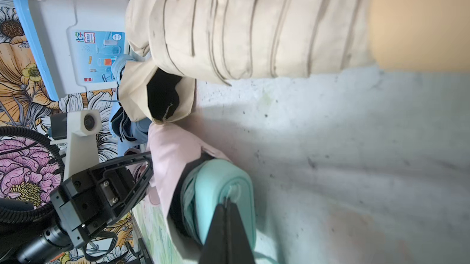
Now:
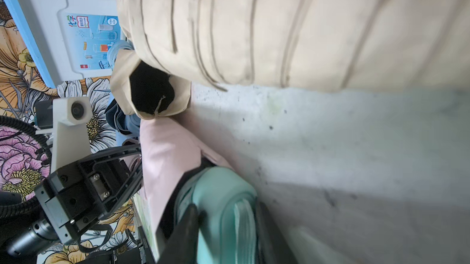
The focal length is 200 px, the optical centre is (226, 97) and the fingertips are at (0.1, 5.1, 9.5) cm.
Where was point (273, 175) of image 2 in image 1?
[268, 154]
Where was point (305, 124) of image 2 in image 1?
[291, 109]
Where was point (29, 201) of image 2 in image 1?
[43, 206]
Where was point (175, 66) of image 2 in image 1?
[191, 68]
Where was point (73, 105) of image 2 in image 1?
[85, 117]
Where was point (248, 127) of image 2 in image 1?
[247, 119]
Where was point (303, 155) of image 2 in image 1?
[291, 133]
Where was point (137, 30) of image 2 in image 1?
[158, 41]
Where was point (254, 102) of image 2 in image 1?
[252, 97]
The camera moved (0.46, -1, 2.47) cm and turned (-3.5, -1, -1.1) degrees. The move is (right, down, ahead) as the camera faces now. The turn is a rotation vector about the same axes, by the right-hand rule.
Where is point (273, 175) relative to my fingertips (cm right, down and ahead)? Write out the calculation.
In image 1: (268, 154)
Lens distortion: small
With the camera's turn undone = (268, 154) rotated by (3.5, 1, 1.1) degrees = (270, 142)
Parallax in y = 142 − 175 = -33 px
Pixels from centre = 142 − 97 = 45 px
Depth = (focal length × move down − pixels from centre × move ahead) / parallax = (200 × (-1) − 45 × 2.47) / (-33) = (-200 − 111.15) / (-33) = -311.15 / (-33) = 9.4 cm
Right of the camera ≈ 2.2 cm
Down from the camera ≈ 3.4 cm
Offset = (right, down, depth) − fingertips = (2.2, 3.4, 9.4) − (0.1, 5.1, 9.5) = (2.1, -1.7, -0.1) cm
If I closed now, would that point be between the fingertips? maybe
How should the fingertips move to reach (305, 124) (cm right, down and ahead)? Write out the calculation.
In image 1: (291, 109)
Lens distortion: small
With the camera's turn undone = (291, 109) rotated by (3.5, 1, 1.1) degrees = (295, 98)
Parallax in y = 98 − 124 = -26 px
Pixels from centre = 98 − 97 = 1 px
Depth = (focal length × move down − pixels from centre × move ahead) / parallax = (200 × (-1) − 1 × 2.47) / (-26) = (-200 − 2.47) / (-26) = -202.47 / (-26) = 7.8 cm
Right of the camera = (x − centre x) × depth / focal length = (305 − 226) × 7.8 / 200 = 3.1 cm
Down from the camera = (y − centre y) × depth / focal length = (124 − 97) × 7.8 / 200 = 1.1 cm
Offset = (right, down, depth) − fingertips = (3.1, 1.1, 7.8) − (0.1, 5.1, 9.5) = (3.0, -4.0, -1.7) cm
If I closed now, would that point be between the fingertips? no
